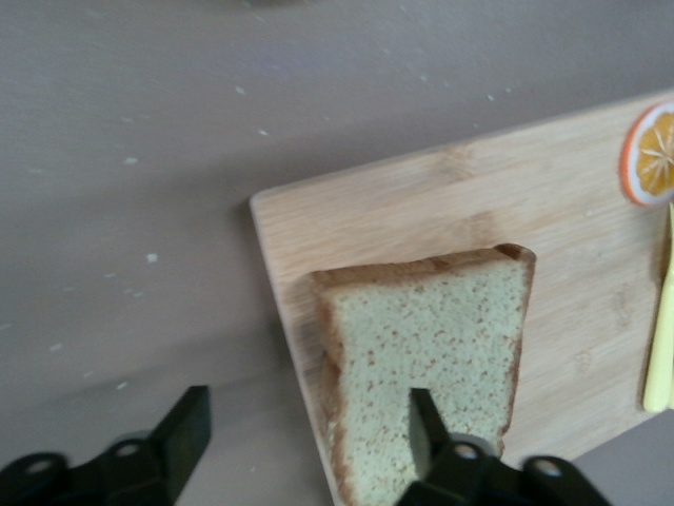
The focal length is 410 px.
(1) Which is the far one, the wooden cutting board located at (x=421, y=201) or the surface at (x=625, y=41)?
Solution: surface at (x=625, y=41)
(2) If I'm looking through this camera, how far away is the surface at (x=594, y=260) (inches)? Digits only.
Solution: 9.6
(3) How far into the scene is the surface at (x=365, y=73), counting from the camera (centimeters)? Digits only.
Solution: 18.6
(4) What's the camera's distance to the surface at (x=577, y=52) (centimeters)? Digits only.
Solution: 21.9
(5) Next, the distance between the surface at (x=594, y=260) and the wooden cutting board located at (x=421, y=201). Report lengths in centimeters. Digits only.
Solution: 12.6
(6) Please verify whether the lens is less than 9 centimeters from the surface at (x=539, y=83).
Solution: no
